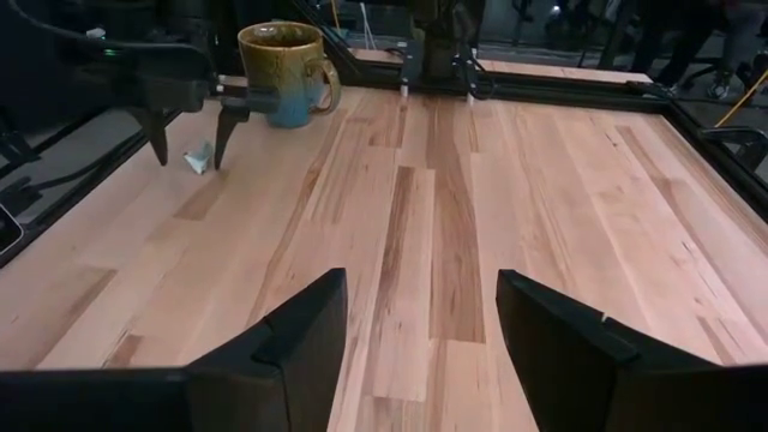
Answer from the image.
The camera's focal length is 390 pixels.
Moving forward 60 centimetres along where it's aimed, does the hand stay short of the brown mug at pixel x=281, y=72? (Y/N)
N.
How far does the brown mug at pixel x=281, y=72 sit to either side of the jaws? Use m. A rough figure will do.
0.14 metres left.
